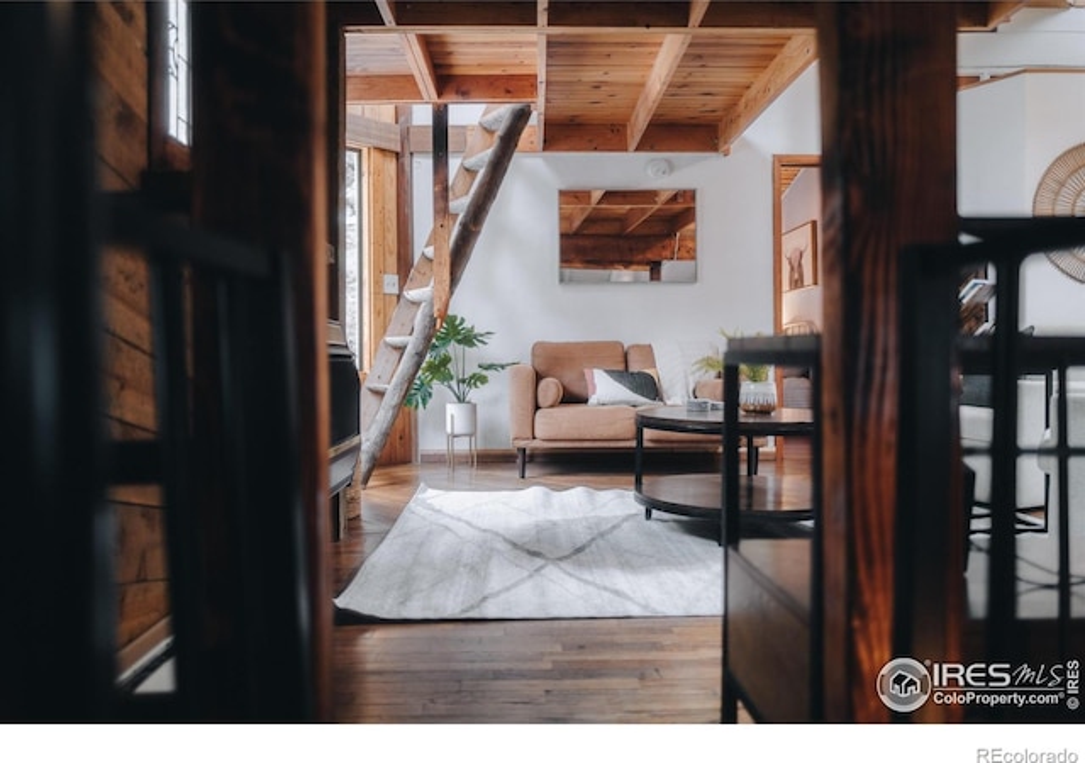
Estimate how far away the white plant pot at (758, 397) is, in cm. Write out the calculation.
Opposite edges: (739, 397), (777, 397)
True span ≈ 18.4 cm
Apparent span = 777 - 739 = 38 px
Focal length ≈ 680 px
Depth = focal length × true span / apparent span = 680 × 18.4 / 38 = 329.3 cm
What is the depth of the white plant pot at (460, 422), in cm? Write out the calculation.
Opposite edges: (460, 402), (460, 437)
True span ≈ 23.5 cm
Apparent span = 437 - 402 = 35 px
Depth = focal length × true span / apparent span = 680 × 23.5 / 35 = 456.6 cm
